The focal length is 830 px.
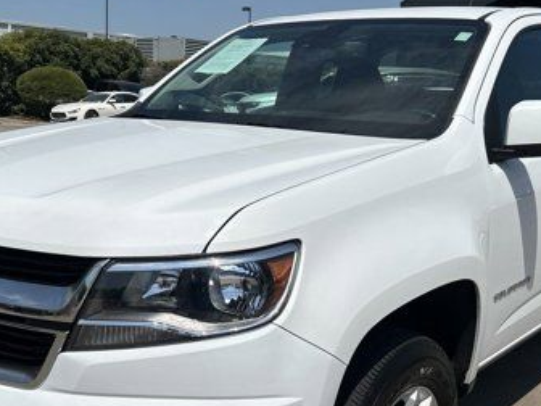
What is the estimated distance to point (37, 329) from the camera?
206cm

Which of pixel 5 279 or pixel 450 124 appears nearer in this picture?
pixel 5 279

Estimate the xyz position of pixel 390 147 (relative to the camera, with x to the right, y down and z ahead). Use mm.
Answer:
(389, -178, 2725)

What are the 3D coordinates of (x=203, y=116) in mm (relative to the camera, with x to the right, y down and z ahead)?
(-283, -362, 3546)

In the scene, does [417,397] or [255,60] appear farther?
[255,60]

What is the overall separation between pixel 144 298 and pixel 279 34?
226 centimetres

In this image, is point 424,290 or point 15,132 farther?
point 15,132

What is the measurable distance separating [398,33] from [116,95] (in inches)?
1028

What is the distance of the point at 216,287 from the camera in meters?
2.01

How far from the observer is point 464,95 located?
303 centimetres

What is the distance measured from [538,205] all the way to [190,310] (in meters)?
1.77

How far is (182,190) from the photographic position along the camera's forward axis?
7.20 feet

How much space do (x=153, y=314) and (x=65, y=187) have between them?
0.51m

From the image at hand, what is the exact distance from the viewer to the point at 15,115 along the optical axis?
34612 mm

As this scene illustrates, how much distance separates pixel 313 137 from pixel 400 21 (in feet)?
3.19

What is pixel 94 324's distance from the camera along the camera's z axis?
1999 mm

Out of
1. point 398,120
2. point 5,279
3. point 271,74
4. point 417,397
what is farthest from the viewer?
point 271,74

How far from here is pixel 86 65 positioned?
4064cm

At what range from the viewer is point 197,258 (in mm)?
1998

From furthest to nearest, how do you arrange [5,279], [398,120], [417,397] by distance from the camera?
[398,120] > [417,397] > [5,279]

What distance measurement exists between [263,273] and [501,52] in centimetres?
172

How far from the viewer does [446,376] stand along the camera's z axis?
8.69 feet

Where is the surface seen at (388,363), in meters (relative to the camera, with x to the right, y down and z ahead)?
(0.34, 0.46, 2.34)
